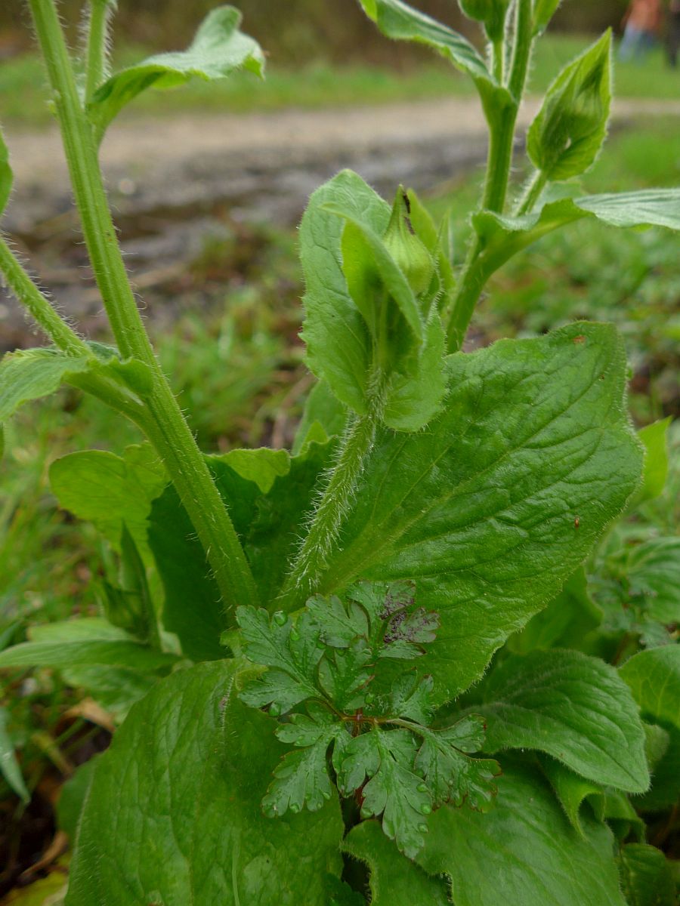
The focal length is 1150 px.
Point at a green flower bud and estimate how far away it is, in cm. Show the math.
Pixel: (574, 116)
Opposite edges: (548, 177), (608, 32)
Size in the image = √((608 − 548)² + (177 − 32)²) = 157 px
Actual size ≈ 3.5 cm
Distance = focal length × actual size ÷ size in the image = 1150 × 3.5 ÷ 157 = 25.6 cm
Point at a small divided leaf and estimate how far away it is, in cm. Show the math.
Pixel: (389, 784)
Opposite edges: (366, 733), (418, 850)
Size in the image = √((418 − 366)² + (850 − 733)²) = 128 px
Actual size ≈ 2.5 cm
Distance = focal length × actual size ÷ size in the image = 1150 × 2.5 ÷ 128 = 22.5 cm
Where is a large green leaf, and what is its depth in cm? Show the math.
Pixel: (497, 492)
Opposite edges: (421, 663), (608, 326)
Size in the image = √((608 − 421)² + (663 − 326)²) = 385 px
Actual size ≈ 8.4 cm
Distance = focal length × actual size ÷ size in the image = 1150 × 8.4 ÷ 385 = 25.1 cm
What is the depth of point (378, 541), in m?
0.260
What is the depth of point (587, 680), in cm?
25.3
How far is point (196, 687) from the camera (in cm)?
24.2
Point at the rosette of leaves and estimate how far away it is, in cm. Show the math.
Pixel: (363, 712)
Opposite edges: (254, 608), (431, 810)
Size in the image = √((431 − 254)² + (810 − 608)²) = 269 px
Actual size ≈ 5.3 cm
Distance = focal length × actual size ÷ size in the image = 1150 × 5.3 ÷ 269 = 22.7 cm
